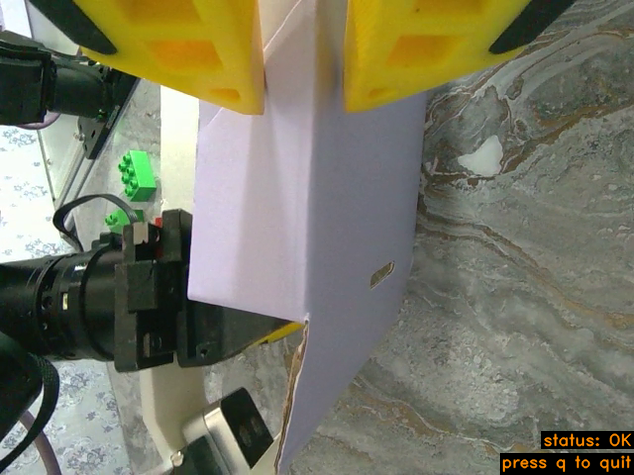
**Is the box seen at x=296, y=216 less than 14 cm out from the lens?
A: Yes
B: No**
A: Yes

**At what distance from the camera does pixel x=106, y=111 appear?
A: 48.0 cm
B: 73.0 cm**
A: 48.0 cm

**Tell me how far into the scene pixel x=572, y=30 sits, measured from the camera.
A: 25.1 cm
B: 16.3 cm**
B: 16.3 cm

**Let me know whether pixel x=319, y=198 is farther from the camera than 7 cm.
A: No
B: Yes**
B: Yes

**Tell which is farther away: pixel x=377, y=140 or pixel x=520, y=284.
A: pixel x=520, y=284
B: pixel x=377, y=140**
A: pixel x=520, y=284

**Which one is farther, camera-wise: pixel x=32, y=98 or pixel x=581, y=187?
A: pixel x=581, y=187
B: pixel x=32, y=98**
B: pixel x=32, y=98

